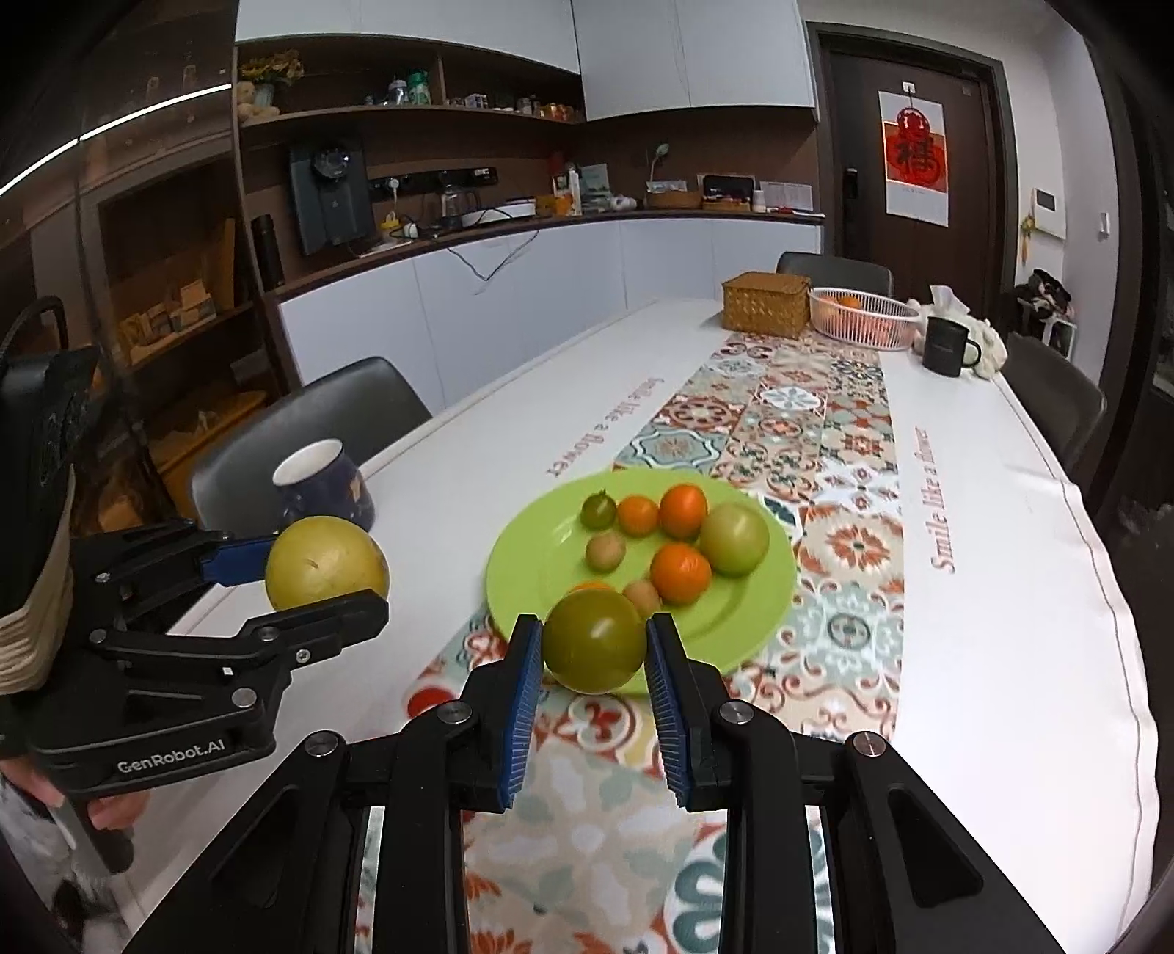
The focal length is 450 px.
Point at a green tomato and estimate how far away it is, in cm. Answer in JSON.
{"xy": [593, 634], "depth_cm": 11.1}
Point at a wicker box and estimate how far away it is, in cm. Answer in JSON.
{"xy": [764, 303], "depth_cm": 76.1}
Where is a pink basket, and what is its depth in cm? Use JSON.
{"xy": [882, 323], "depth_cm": 69.1}
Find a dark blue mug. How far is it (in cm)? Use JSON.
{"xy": [320, 481], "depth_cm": 34.3}
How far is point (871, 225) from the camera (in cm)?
155.9
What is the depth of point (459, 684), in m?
0.265
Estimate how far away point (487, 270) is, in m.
1.212
